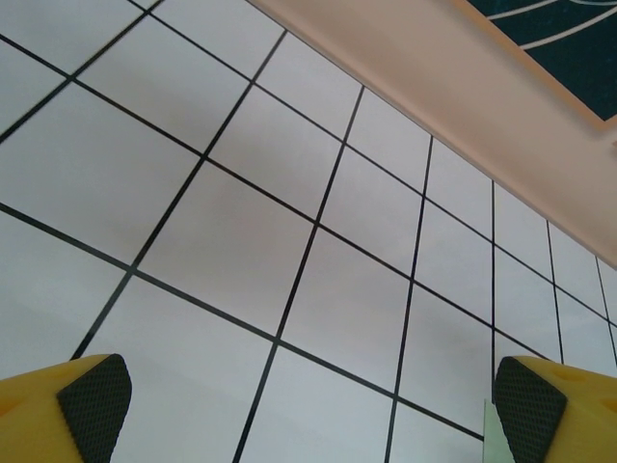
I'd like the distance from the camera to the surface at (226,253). It's 25.7 centimetres away.
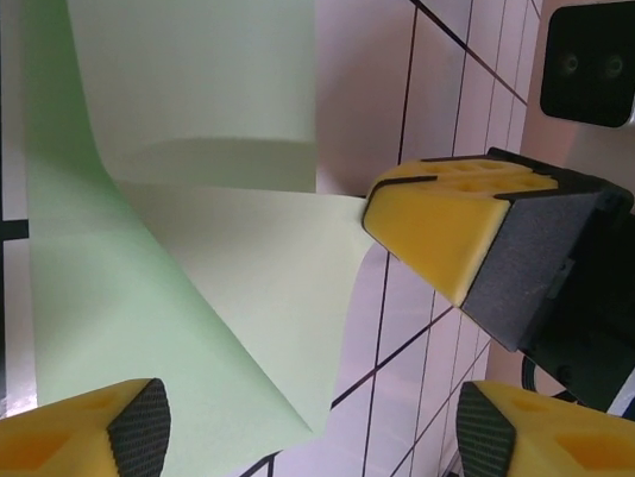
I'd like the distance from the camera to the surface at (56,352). It's 10.2 centimetres away.
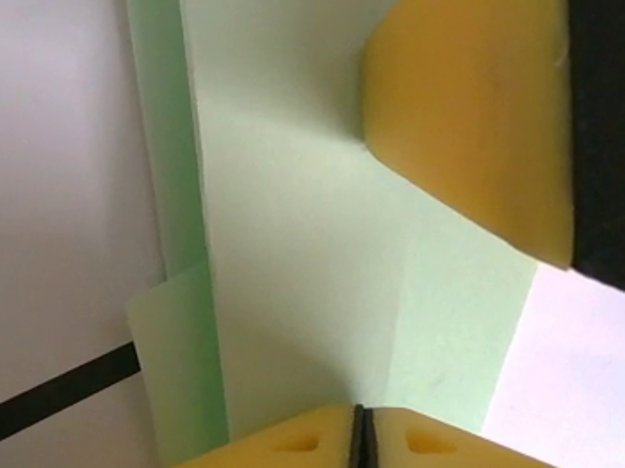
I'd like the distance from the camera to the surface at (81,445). It's 8.8 centimetres away.
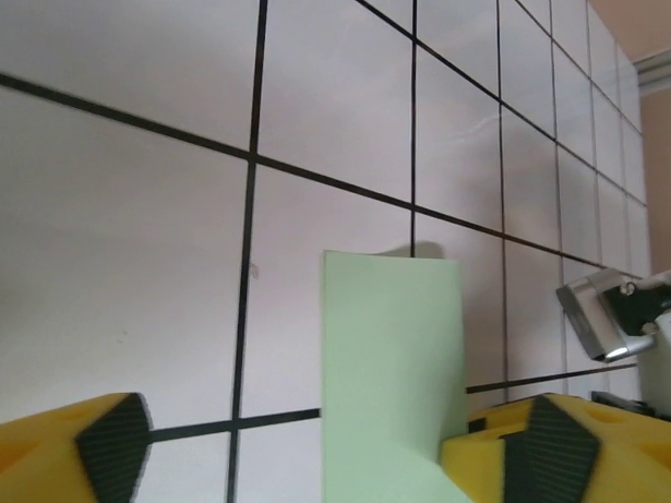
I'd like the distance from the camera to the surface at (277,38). It's 18.2 centimetres away.
